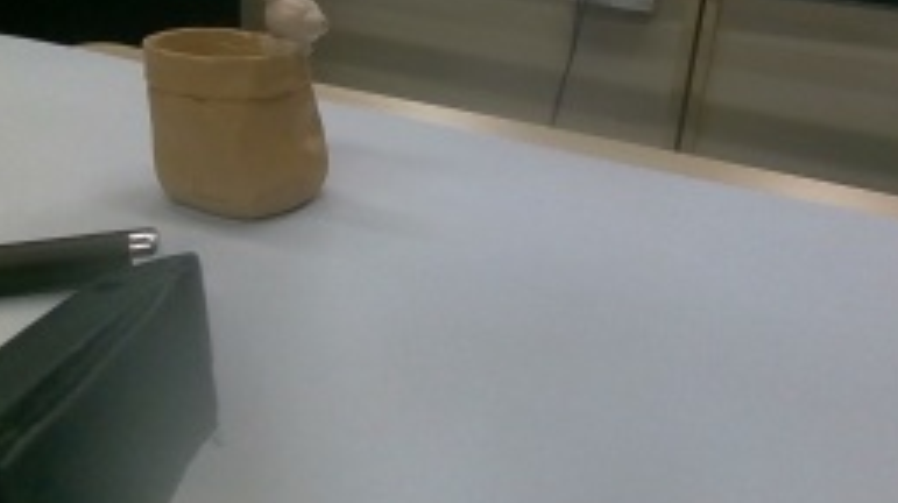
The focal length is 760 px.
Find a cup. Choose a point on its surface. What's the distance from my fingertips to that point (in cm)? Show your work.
Where the fingertips would meet: pixel (572, 271), depth: about 11.2 cm
Cup: pixel (232, 106), depth: about 34.3 cm
Forward = object depth - fingertip depth = 34.3 - 11.2 = 23.1 cm
Right of the fingertips: about -13.6 cm
Down from the fingertips: about -6.1 cm
Total distance = sqrt(forward^2 + right^2 + down^2) = sqrt(23.1^2 + (-13.6)^2 + (-6.1)^2) = 27.5 cm
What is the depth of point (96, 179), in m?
0.40
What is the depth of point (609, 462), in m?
0.23
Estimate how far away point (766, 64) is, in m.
1.48
